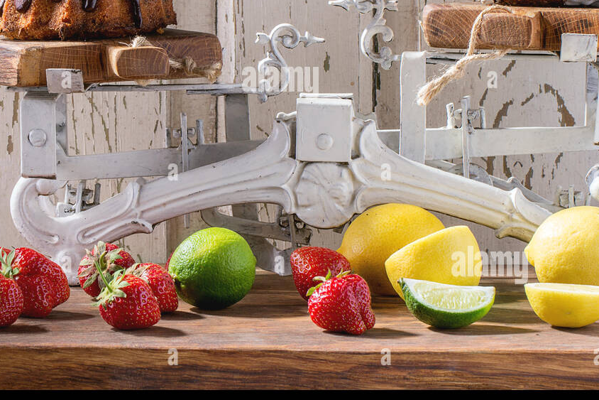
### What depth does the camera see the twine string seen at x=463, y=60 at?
It's 94.9 centimeters away.

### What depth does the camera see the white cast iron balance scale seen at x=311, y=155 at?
It's 97.8 centimeters away.

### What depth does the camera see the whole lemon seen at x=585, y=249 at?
It's 92.1 centimeters away.

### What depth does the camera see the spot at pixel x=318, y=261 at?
It's 93.7 centimeters away.

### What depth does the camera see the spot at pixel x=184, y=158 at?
It's 100.7 centimeters away.

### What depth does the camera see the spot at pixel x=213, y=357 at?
It's 85.9 centimeters away.

